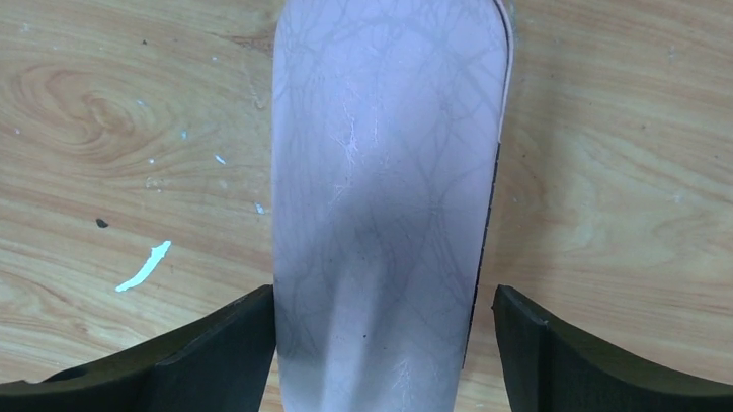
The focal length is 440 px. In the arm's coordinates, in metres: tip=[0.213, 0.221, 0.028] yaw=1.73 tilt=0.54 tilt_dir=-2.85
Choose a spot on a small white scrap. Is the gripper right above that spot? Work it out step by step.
Small white scrap: pixel (158, 252)
Going straight down, the gripper lands at: (385, 297)
Offset right in the picture: about -0.088 m
Offset up in the picture: about 0.009 m
Picture right, in the arm's axes = (cos(yaw), sin(yaw)) = (cos(1.73), sin(1.73)) = (-0.159, 0.987)
Picture up, in the arm's axes = (-sin(yaw), cos(yaw)) = (-0.987, -0.159)
Move = offset right * picture right + offset up * picture up = -0.088 * (-0.159, 0.987) + 0.009 * (-0.987, -0.159) = (0.005, -0.088) m
New position = tip + move = (0.213, 0.221) + (0.005, -0.088) = (0.218, 0.133) m
Distance to move = sqrt(0.005^2 + (-0.088)^2) = 0.088 m
Lined up (within 0.02 m)? 0.088 >= 0.02, so no
